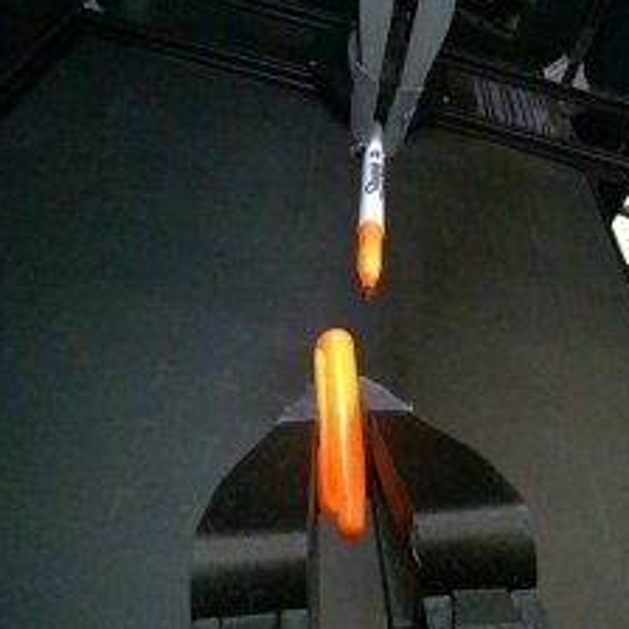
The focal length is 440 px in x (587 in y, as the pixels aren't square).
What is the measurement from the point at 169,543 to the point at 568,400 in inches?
13.88

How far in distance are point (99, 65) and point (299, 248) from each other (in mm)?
345

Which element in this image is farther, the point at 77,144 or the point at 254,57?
the point at 254,57

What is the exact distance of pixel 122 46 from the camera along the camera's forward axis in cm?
61.0

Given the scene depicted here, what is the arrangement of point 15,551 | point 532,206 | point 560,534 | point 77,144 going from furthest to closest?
point 532,206
point 77,144
point 560,534
point 15,551

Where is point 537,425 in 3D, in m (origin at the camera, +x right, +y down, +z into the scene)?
(0.196, 0.073, 0.377)

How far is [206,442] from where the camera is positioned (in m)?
0.33

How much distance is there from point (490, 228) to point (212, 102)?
36.5 cm

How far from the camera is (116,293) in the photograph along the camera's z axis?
1.269ft

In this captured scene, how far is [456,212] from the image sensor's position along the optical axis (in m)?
0.52

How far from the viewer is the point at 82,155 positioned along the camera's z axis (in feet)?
1.57

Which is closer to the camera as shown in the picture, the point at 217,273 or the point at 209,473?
the point at 209,473

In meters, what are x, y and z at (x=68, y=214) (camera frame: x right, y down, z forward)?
(-0.237, -0.072, 0.428)

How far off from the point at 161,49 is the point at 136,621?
553 mm

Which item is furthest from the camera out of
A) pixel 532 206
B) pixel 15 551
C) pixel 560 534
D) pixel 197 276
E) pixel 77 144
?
pixel 532 206

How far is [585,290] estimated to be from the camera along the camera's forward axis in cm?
48.4

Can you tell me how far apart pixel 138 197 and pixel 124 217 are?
0.088 ft

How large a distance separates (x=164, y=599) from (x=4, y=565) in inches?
3.85

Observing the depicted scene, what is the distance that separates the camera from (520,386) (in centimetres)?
39.7

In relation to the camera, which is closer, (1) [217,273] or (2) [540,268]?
(1) [217,273]

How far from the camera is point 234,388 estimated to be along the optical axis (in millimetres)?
354

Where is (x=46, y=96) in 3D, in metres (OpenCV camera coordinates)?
(-0.313, -0.190, 0.522)

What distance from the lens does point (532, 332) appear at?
436 millimetres
